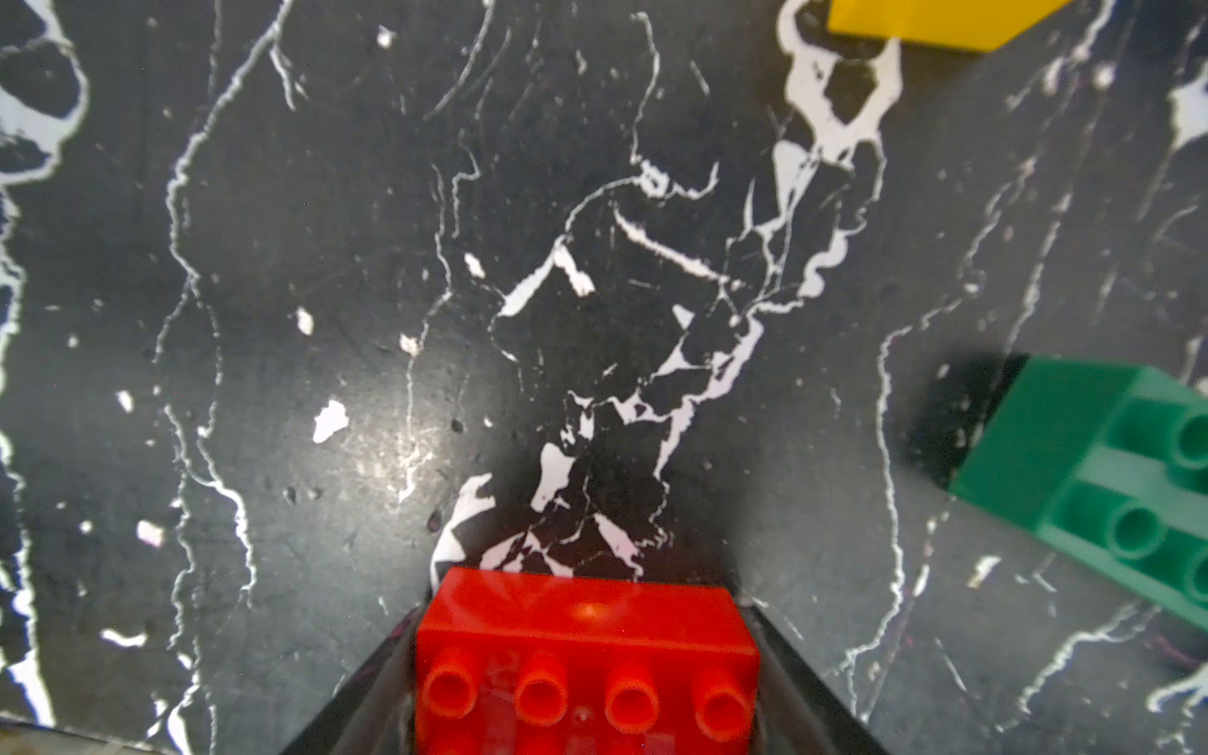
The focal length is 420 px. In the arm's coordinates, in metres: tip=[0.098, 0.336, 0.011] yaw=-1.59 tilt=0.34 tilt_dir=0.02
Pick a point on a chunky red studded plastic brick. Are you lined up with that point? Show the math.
Chunky red studded plastic brick: pixel (555, 667)
Spot straight below the gripper: (590, 622)
Offset right in the image ≈ -0.006 m
Offset up in the image ≈ 0.006 m, after correcting for the viewing angle (in raw pixels, the point is below the landing spot)
Image right, in the arm's axes = (cos(yaw), sin(yaw)) = (cos(-1.59), sin(-1.59)) = (-0.019, -1.000)
Image up, in the arm's axes = (-sin(yaw), cos(yaw)) = (1.000, -0.019)
Move = offset right × image right + offset up × image up = -0.006 × (-0.019, -1.000) + 0.006 × (1.000, -0.019) = (0.006, 0.006) m
New position = tip + move = (0.098, 0.336) + (0.006, 0.006) = (0.104, 0.342) m
Length of the move = √(0.006² + 0.006²) = 0.008 m
Lined up (within 0.02 m)? 0.008 < 0.02, so yes
